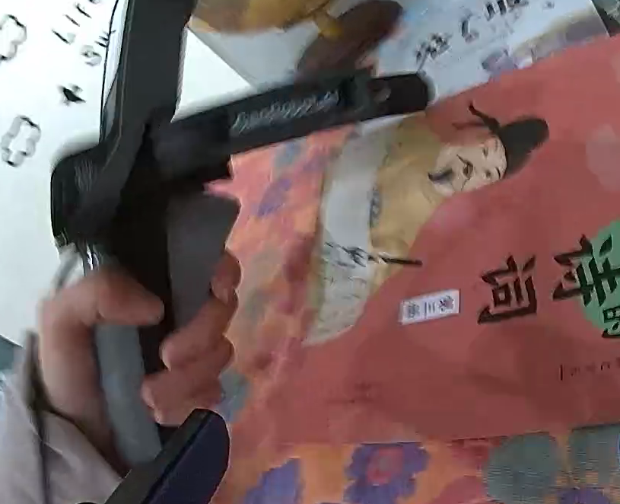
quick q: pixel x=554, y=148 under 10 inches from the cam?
yes
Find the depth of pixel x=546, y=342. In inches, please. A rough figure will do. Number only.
5
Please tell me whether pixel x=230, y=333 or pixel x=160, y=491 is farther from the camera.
pixel x=230, y=333
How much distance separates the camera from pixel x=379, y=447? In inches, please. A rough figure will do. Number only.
7
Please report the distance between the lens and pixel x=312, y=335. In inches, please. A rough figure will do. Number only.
9
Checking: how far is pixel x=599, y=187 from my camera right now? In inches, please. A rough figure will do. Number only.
6
